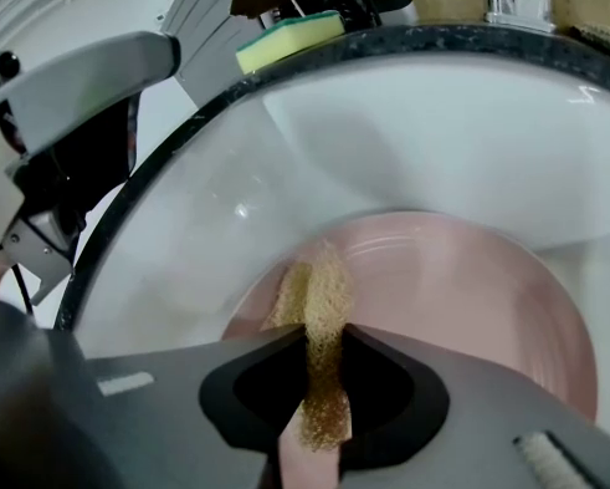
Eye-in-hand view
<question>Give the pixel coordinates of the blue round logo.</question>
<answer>I can't answer that: there isn't a blue round logo in the photo.</answer>
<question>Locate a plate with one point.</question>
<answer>(476, 302)</answer>
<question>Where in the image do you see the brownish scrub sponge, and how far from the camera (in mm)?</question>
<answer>(324, 335), 96mm</answer>
